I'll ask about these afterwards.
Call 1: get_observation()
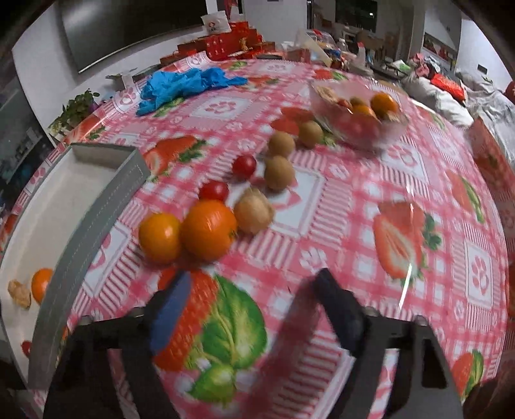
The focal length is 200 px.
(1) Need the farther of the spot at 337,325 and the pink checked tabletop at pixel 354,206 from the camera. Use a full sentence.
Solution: Given the spot at 337,325 and the pink checked tabletop at pixel 354,206, the farther one from the lens is the pink checked tabletop at pixel 354,206.
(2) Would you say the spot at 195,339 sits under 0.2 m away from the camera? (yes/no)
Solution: yes
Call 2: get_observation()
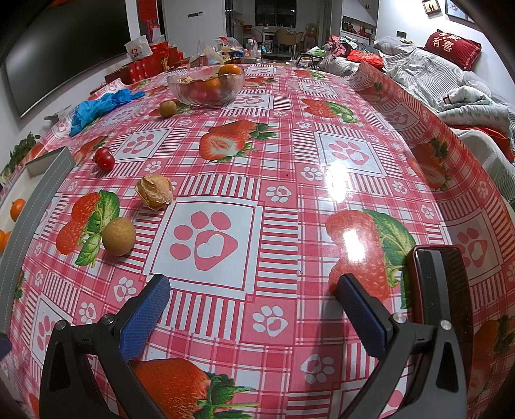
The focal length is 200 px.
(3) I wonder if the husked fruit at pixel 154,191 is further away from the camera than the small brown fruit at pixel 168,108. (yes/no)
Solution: no
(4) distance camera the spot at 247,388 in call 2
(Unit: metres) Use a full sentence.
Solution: The spot at 247,388 in call 2 sits 0.077 m from the camera.
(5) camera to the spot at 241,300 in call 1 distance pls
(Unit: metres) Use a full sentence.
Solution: The spot at 241,300 in call 1 has a depth from the camera of 0.117 m.
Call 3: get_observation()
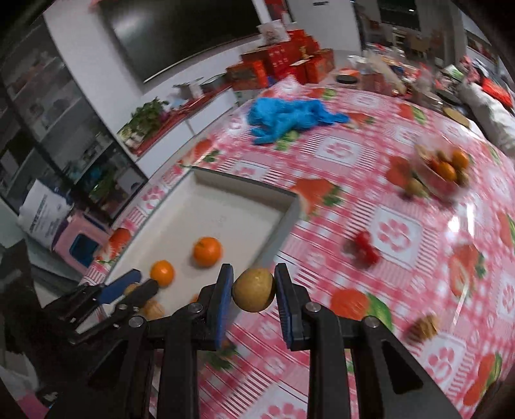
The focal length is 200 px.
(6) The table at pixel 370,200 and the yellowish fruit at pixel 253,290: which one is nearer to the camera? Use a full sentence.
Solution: Between the table at pixel 370,200 and the yellowish fruit at pixel 253,290, the one closer to the camera is the yellowish fruit.
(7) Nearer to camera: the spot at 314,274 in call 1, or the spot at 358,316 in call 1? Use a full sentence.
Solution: Between the spot at 358,316 in call 1 and the spot at 314,274 in call 1, the nearer to the camera turns out to be the spot at 358,316 in call 1.
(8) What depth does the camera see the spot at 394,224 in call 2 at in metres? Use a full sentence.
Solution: Relative to the camera, the spot at 394,224 in call 2 sits at a depth of 0.135 m.
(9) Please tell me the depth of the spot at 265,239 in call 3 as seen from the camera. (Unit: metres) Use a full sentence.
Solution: The spot at 265,239 in call 3 sits 0.246 m from the camera.
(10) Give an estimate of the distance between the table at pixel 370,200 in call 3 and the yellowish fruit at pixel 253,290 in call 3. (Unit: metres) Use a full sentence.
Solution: From the table at pixel 370,200 in call 3 to the yellowish fruit at pixel 253,290 in call 3 it is 0.216 m.
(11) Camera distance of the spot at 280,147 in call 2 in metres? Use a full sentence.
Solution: The camera is separated from the spot at 280,147 in call 2 by 0.192 m.
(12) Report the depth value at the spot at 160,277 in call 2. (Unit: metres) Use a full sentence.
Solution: Along the camera's viewing axis, the spot at 160,277 in call 2 is 0.099 m out.
